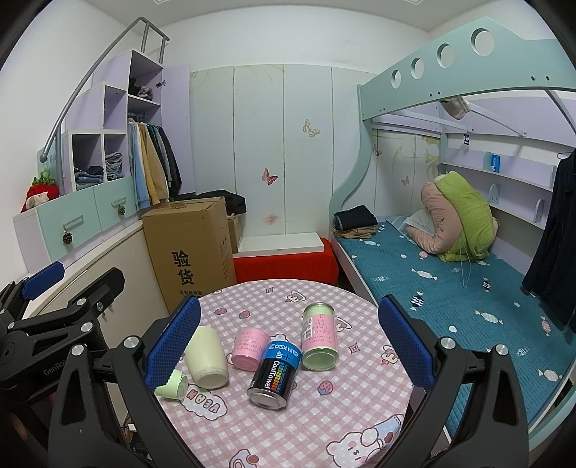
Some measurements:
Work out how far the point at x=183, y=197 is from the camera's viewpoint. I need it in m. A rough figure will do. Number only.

1.65

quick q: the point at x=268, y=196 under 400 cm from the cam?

Yes.

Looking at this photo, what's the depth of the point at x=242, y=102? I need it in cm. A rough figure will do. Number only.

152

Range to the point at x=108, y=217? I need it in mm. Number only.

896

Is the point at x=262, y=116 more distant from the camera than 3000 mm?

No.

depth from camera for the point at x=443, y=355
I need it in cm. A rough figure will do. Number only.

6

